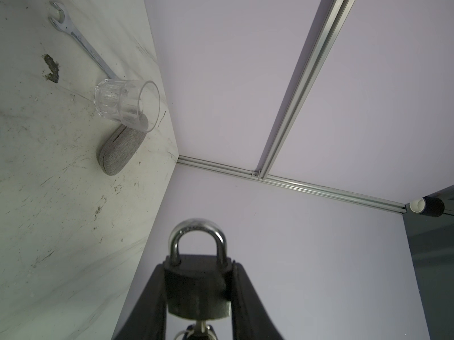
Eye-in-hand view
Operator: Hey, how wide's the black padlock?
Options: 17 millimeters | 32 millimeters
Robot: 32 millimeters
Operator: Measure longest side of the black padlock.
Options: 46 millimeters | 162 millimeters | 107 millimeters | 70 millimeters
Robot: 46 millimeters
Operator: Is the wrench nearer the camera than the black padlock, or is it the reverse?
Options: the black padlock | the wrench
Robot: the black padlock
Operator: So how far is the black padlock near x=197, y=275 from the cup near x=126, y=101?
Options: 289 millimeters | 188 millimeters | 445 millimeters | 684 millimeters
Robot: 289 millimeters
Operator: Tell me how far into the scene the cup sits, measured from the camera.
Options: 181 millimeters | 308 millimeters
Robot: 308 millimeters
